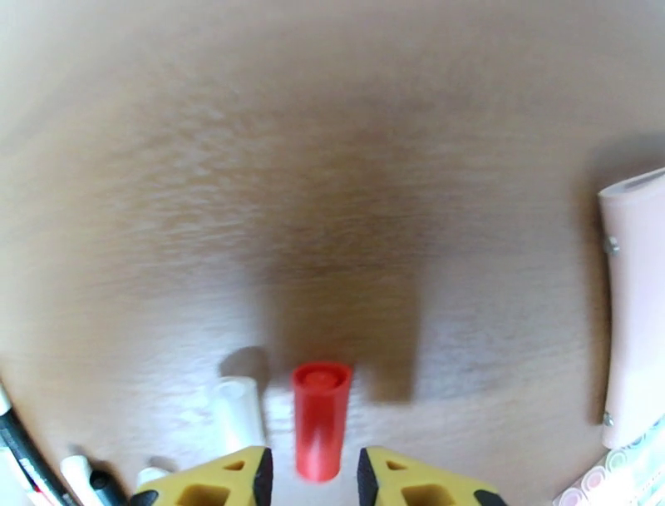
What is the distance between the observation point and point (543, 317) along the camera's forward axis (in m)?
0.096

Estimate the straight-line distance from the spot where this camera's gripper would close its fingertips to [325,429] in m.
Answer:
0.008

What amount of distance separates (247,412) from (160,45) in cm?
12.0

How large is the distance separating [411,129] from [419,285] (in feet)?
0.141

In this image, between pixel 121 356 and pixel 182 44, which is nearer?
pixel 182 44

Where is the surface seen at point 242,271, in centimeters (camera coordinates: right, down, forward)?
(-2.3, -0.2, 9.9)

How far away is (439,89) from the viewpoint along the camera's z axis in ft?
0.265

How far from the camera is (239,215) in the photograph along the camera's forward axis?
3.72 inches

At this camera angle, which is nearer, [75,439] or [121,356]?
[121,356]

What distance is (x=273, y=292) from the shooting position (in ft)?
0.328

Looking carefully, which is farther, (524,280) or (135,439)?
(135,439)

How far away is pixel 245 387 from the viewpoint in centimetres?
10.4

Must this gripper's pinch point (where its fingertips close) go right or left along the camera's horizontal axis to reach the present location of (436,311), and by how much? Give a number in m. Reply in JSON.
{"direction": "right", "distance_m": 0.030}

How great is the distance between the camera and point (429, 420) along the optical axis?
0.357 ft

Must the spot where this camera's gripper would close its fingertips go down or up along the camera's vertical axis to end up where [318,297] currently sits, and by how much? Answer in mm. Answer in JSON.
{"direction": "up", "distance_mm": 44}

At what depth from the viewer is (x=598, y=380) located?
101 mm

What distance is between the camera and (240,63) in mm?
82

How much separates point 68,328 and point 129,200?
6.3 cm

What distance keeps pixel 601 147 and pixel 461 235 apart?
6.3cm

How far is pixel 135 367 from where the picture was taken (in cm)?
11.2

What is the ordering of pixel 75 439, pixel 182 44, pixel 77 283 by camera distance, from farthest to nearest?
pixel 75 439, pixel 77 283, pixel 182 44

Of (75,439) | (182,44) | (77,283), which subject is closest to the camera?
(182,44)

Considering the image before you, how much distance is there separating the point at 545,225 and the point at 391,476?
0.269 ft

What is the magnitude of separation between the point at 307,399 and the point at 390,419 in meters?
0.035

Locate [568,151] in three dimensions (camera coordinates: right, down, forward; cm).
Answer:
(7.5, -3.9, 8.1)

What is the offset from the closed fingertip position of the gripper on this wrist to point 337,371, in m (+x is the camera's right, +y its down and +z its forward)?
(0.002, -0.022, 0.010)

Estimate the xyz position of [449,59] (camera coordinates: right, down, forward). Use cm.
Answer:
(3.5, -6.1, 7.8)
